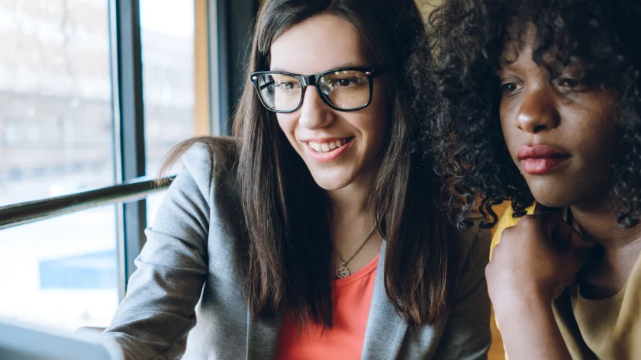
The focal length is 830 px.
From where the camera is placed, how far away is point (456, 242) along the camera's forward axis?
48.9 inches

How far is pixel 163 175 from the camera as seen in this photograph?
4.80 feet

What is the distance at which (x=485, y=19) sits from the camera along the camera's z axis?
3.35 ft

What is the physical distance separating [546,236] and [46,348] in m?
0.65

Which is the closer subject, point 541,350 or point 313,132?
point 541,350

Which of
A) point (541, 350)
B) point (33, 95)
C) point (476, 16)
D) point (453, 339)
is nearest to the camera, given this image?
point (541, 350)

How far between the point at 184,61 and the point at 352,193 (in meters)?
2.13

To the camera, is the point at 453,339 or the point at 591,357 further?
the point at 453,339

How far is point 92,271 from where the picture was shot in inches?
103

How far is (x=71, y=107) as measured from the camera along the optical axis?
237 centimetres

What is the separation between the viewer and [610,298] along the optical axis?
3.17ft

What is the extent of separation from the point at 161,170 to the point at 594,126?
751mm

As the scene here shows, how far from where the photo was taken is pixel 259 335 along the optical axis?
1.20m

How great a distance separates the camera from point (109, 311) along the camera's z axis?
8.96 feet

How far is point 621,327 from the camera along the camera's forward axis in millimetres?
934

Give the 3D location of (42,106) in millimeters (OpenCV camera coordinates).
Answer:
(-706, -186, 2217)

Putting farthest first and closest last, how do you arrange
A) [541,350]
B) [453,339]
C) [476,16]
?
[453,339] > [476,16] > [541,350]

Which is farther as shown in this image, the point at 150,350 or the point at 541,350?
the point at 150,350

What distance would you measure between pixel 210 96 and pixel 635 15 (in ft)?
9.12

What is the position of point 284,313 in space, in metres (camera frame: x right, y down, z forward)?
(-0.05, 0.20, 1.22)

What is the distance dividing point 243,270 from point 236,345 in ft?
0.36

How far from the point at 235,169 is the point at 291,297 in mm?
223

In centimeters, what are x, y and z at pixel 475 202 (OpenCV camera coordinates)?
(23, 3, 122)
